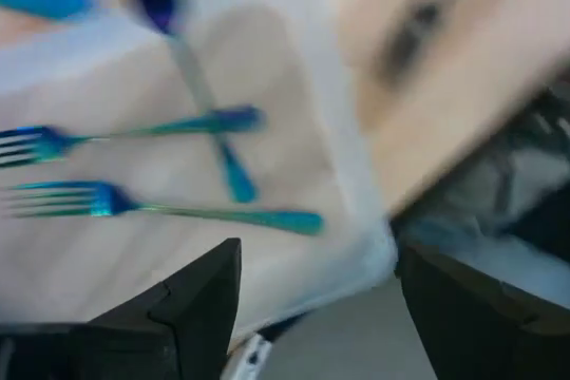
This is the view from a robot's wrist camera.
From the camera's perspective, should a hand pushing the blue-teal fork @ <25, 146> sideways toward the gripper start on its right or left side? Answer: left
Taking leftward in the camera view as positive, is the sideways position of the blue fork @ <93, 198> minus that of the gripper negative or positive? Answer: positive
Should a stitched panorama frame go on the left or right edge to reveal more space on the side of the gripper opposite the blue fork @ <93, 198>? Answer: right
